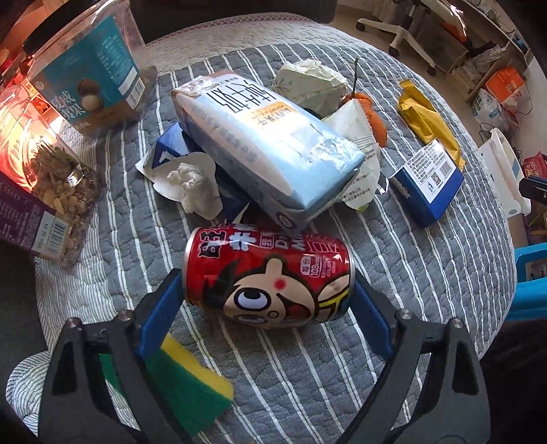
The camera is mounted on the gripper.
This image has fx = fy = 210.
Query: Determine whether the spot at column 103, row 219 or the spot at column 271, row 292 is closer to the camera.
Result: the spot at column 271, row 292
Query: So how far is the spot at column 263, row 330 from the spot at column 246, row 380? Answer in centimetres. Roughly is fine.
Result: 4 centimetres
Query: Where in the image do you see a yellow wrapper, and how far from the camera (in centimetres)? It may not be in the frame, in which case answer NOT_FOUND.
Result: column 427, row 120, 18 centimetres
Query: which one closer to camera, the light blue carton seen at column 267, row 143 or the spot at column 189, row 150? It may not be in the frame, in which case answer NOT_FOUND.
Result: the light blue carton seen at column 267, row 143
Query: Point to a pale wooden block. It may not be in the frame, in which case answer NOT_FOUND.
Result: NOT_FOUND
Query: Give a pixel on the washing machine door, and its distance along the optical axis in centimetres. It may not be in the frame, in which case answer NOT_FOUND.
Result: NOT_FOUND
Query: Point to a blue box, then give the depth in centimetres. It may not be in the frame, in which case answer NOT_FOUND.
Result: column 427, row 181, 14 centimetres
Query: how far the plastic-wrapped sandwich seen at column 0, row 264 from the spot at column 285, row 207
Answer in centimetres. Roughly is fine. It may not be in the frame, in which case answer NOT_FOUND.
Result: NOT_FOUND
